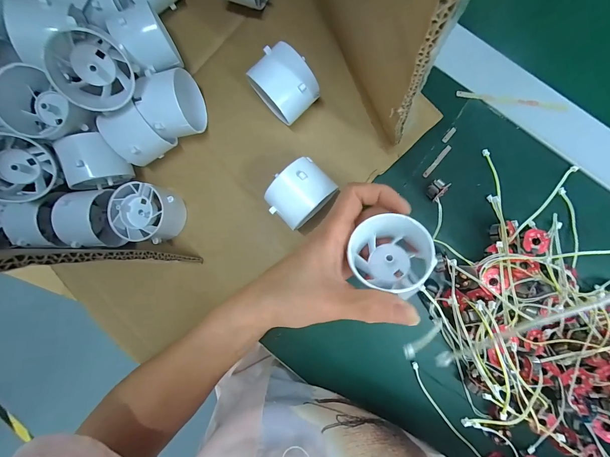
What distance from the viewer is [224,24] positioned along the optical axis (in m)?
0.258

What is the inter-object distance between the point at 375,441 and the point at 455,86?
28.2 centimetres

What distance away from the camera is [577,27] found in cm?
37.1

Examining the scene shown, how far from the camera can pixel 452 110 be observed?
24.6 cm

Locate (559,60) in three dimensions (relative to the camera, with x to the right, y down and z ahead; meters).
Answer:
(0.355, -0.235, 0.398)

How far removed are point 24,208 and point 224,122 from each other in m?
0.172

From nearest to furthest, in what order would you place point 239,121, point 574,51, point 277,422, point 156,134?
point 277,422 < point 156,134 < point 239,121 < point 574,51

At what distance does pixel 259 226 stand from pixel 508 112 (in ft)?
0.774

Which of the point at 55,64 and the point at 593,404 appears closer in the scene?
the point at 55,64

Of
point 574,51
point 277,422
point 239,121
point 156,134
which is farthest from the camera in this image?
point 574,51

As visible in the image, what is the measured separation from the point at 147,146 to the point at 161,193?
0.038m

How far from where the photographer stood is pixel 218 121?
0.257 metres

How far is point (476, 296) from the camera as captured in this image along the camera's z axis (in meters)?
0.237

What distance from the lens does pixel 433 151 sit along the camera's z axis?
0.819ft

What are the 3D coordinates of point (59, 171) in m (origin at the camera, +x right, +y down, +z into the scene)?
(-0.194, -0.045, 0.226)

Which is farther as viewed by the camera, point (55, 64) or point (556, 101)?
point (556, 101)

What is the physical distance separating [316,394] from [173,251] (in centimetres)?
17.5

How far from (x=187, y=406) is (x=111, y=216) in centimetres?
16.8

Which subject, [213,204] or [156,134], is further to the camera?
[213,204]

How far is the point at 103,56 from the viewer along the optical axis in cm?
20.6

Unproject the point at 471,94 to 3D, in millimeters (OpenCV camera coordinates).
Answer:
(142, -114, 243)

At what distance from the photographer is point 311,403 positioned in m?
0.210

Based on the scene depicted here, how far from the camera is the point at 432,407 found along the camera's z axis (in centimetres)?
25.3
